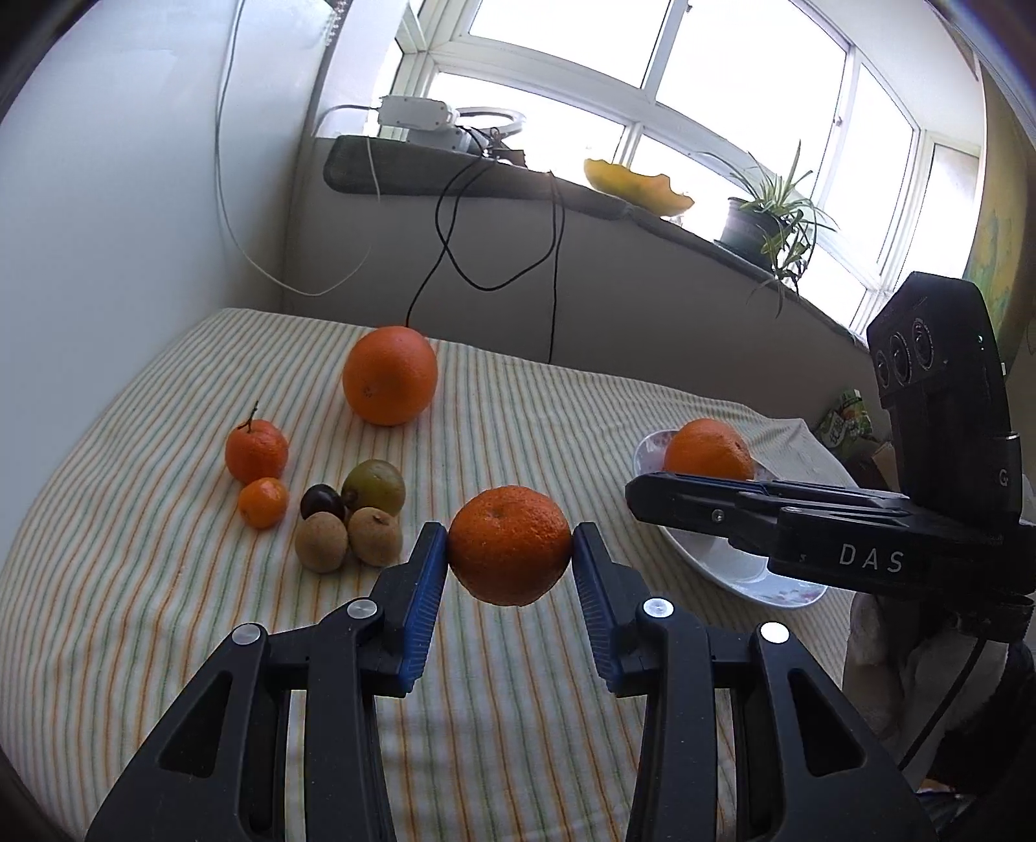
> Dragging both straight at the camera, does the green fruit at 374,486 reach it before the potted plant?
yes
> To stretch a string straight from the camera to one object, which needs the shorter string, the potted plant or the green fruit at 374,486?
the green fruit
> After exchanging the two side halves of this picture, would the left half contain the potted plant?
yes
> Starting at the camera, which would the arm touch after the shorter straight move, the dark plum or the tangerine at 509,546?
the tangerine
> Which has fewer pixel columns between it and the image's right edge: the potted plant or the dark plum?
the potted plant
